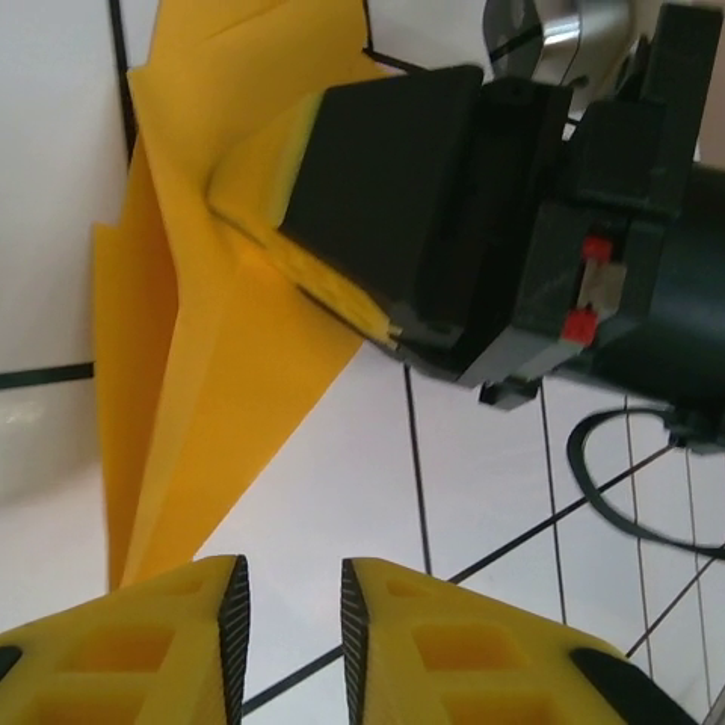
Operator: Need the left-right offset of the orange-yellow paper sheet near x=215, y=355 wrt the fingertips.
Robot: 2.2 cm to the left, approximately.
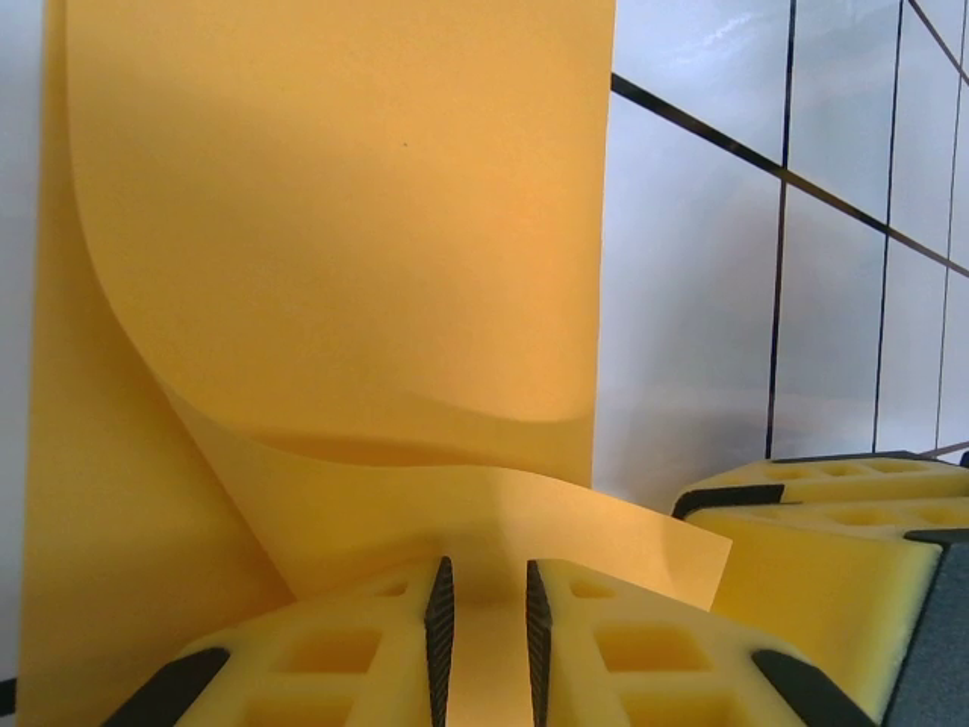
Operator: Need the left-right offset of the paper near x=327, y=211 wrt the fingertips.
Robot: 2.4 cm to the left, approximately.
